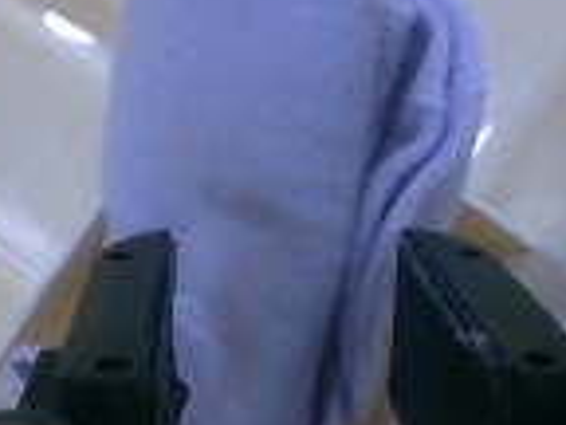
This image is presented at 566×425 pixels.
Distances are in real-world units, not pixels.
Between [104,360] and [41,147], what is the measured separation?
0.111 metres

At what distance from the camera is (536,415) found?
72 mm

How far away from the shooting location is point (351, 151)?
3.69 inches

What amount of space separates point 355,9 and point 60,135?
0.325 feet

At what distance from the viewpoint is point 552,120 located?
0.539 ft

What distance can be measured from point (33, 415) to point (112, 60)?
0.382ft

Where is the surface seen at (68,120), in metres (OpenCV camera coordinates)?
(-0.044, -0.019, 0.175)

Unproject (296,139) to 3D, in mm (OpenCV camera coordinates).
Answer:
(1, -8, 93)

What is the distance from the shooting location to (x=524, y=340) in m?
0.076

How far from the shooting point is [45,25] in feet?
0.572

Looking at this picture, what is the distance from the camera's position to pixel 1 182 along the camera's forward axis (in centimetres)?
17.4

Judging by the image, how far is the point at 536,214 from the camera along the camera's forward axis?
138 mm

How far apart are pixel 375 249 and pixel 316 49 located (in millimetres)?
24

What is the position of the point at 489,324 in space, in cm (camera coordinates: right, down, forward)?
(1.8, 1.0, 7.8)

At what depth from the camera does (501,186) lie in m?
0.167

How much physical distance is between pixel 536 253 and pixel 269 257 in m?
0.044

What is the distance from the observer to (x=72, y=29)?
0.573 ft
